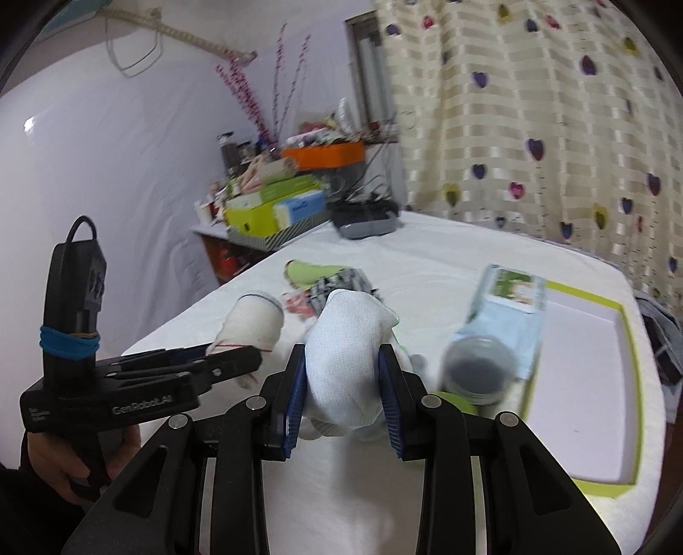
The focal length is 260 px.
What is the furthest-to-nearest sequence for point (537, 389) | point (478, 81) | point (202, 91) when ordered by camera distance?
1. point (202, 91)
2. point (478, 81)
3. point (537, 389)

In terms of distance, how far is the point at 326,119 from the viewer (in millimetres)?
845

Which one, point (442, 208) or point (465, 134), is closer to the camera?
point (465, 134)

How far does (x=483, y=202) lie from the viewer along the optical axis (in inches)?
25.23

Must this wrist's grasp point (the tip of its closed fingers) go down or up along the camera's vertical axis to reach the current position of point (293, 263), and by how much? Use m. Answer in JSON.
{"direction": "up", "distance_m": 0.073}

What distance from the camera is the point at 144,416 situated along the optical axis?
8.9 cm

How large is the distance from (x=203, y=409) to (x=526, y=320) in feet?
1.20

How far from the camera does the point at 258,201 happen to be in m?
0.65

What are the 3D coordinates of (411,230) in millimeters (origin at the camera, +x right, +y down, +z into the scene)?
(164, -127, 579)

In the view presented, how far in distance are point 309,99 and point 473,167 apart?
0.74 m

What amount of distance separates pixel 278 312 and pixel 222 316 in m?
0.25

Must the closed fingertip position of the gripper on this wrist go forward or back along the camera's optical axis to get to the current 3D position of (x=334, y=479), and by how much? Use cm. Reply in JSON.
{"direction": "forward", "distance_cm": 5.1}

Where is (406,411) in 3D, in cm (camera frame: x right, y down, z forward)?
(2.1, 4.0, 7.4)

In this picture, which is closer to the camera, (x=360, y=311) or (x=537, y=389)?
(x=360, y=311)

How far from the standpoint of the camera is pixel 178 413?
102 mm

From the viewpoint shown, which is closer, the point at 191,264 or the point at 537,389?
the point at 537,389

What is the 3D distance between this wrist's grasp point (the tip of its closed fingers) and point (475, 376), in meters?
0.13

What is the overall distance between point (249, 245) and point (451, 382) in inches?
24.82

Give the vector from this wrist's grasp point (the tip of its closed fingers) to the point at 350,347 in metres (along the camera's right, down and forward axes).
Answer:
(0.003, -0.012, -0.026)

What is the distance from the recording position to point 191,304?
3.830ft

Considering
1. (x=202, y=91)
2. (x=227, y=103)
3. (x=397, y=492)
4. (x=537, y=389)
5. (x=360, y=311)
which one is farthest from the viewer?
(x=227, y=103)

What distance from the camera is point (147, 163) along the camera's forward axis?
2.665ft

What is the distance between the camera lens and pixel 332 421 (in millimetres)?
103

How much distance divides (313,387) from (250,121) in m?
1.37

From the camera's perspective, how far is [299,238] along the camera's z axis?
675mm

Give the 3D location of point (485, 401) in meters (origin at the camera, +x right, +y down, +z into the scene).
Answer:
(0.112, 0.089, 0.165)

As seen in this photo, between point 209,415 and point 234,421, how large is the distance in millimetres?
237
